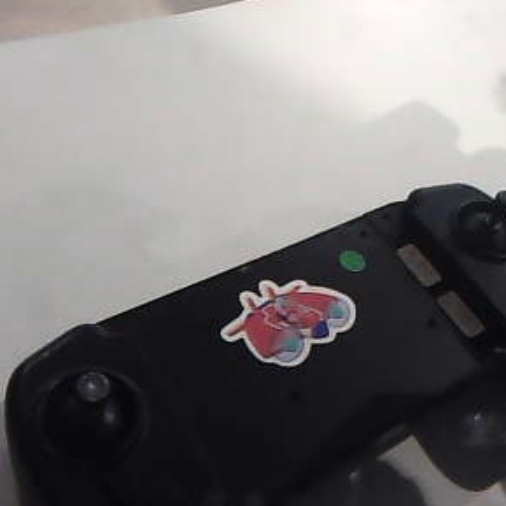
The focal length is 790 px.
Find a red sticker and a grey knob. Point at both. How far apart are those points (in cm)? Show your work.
Red sticker: pixel (289, 319), depth ≈ 29.3 cm
Grey knob: pixel (91, 391), depth ≈ 24.3 cm
Gap in the image plane ≈ 6.1 cm
Depth gap = 29.3 − 24.3 = 5.0 cm
Distance = √(gap in the image plane² + depth gap²) = √(6.1² + 5.0²) = 7.9 cm
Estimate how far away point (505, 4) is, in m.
0.526
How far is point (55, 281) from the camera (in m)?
0.311
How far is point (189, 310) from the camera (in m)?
0.284
